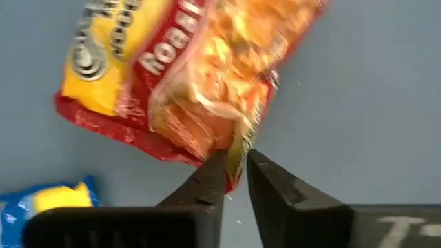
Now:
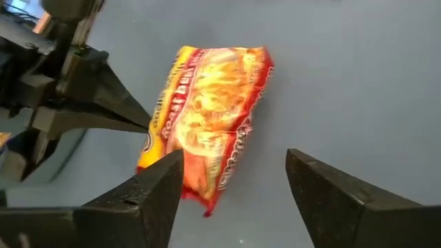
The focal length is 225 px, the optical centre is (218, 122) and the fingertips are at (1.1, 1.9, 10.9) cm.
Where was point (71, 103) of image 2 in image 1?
out of view
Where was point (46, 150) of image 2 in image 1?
out of view
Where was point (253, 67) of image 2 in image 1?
out of view
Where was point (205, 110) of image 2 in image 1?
[237, 37]
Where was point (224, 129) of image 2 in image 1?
[261, 74]
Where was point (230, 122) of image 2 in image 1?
[269, 66]
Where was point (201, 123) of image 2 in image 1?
[227, 59]
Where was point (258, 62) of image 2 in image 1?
out of view
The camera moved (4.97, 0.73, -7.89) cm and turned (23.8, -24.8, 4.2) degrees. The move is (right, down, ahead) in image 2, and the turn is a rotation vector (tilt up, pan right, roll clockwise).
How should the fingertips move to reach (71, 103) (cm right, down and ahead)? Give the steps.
In image 1: out of view, so can't triangulate
Estimated depth ≈ 18.0 cm
Right of the camera = (x - centre x) · depth / focal length = (71 - 218) · 18.0 / 225 = -11.8 cm
Down from the camera = (y - centre y) · depth / focal length = (103 - 122) · 18.0 / 225 = -1.5 cm
Offset = (right, down, depth) - fingertips = (-11.8, -1.5, 18.0) - (1.1, 1.9, 10.9) = (-12.9, -3.4, 7.1) cm
Between the fingers? no
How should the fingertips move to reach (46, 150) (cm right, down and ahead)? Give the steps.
In image 1: out of view, so can't triangulate
Estimated depth ≈ 19.6 cm
Right of the camera ≈ -15.2 cm
Down from the camera ≈ 2.5 cm
Offset = (right, down, depth) - fingertips = (-15.2, 2.5, 19.6) - (1.1, 1.9, 10.9) = (-16.3, 0.6, 8.7) cm
Between the fingers? no
